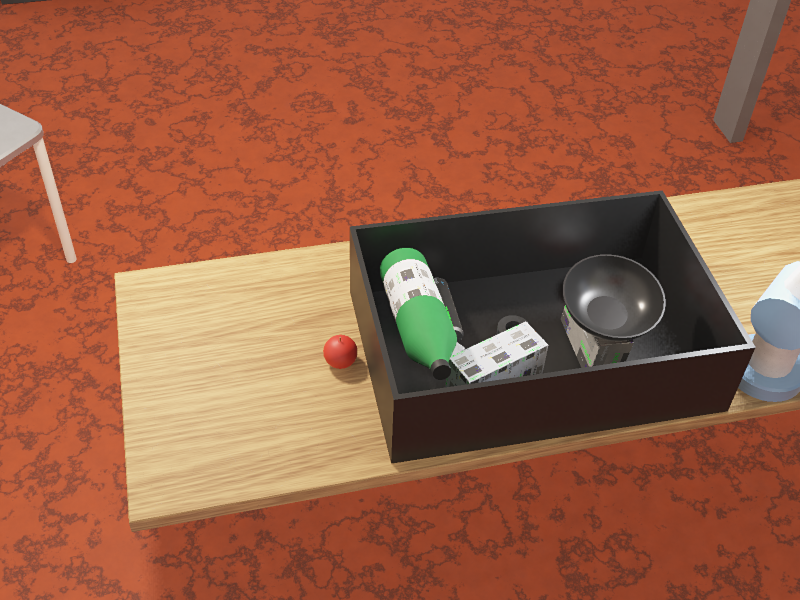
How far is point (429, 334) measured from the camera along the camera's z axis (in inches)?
63.99

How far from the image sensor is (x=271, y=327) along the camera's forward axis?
6.101 ft

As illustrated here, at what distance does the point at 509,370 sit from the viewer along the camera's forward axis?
5.529 ft

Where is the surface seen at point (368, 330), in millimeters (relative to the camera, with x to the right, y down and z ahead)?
(-54, 52, 1728)

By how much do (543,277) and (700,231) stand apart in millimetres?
372

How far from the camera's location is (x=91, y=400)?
2530 millimetres

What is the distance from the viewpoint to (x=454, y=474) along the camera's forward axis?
2.409 meters

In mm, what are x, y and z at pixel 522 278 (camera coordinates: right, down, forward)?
(239, -42, 1964)

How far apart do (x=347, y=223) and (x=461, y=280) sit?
1.115 metres

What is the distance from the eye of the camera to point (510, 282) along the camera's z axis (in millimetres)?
1956

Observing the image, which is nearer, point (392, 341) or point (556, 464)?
point (392, 341)

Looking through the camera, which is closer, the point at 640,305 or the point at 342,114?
the point at 640,305

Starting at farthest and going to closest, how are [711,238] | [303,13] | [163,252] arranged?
1. [303,13]
2. [163,252]
3. [711,238]

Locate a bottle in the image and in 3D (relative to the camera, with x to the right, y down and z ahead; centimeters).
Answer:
[419,310], at (3.2, 1.7, 166.5)

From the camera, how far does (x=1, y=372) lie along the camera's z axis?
101.69 inches

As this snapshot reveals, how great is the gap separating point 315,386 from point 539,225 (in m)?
0.518

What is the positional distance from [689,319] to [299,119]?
1872mm

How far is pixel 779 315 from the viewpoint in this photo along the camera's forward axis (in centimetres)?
165.0
